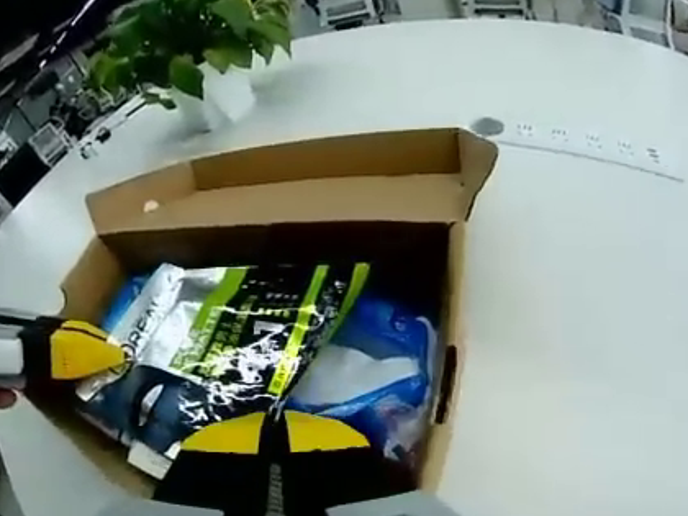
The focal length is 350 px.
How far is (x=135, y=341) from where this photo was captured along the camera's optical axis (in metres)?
0.172

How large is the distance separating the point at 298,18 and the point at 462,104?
4.424 metres

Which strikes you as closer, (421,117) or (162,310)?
(162,310)

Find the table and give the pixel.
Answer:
(616, 318)

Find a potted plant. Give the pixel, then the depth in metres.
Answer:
[199,40], 0.410 metres

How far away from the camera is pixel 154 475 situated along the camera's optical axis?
0.126 meters

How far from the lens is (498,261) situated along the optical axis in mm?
236

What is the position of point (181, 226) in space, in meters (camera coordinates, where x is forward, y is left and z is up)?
(0.210, 0.107, 0.021)

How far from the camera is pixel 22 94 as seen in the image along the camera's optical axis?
3.293m

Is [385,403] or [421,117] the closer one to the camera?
[385,403]

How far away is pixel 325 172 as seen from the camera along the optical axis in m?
0.317

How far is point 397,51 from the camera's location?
23.05 inches

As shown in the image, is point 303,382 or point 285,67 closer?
point 303,382

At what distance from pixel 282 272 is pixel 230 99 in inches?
19.08

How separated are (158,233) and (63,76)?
6367 millimetres

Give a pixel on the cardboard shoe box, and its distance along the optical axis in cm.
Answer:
(449, 285), 13.5 cm

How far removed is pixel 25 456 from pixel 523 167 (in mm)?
583

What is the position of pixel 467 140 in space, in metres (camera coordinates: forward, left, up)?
(0.219, -0.088, 0.080)

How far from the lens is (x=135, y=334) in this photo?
0.175m

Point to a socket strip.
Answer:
(583,146)

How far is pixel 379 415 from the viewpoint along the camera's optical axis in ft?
0.445
